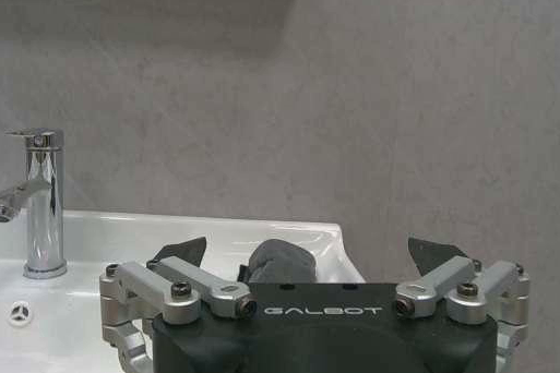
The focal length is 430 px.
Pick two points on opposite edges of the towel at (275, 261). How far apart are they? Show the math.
Actual span: about 8.9 cm
Endpoints: (248, 261), (316, 261)
Apparent span = 316 - 248 = 68 px
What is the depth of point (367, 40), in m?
0.653
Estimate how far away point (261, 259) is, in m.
0.534
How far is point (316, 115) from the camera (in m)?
0.654
